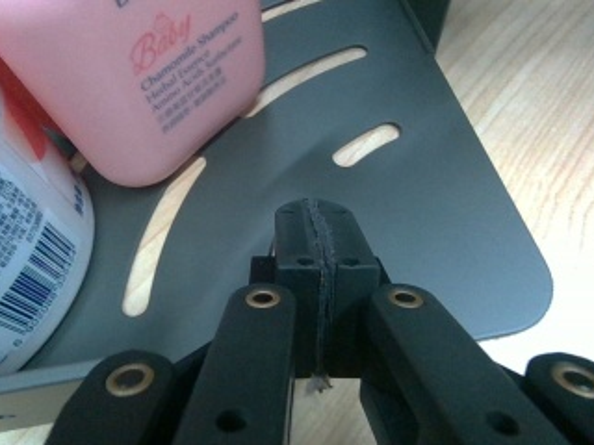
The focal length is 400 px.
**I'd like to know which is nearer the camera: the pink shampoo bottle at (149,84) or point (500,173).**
The pink shampoo bottle at (149,84) is closer to the camera.

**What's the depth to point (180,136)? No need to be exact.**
116 mm.

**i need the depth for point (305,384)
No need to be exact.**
It's roughly 95 mm from the lens.

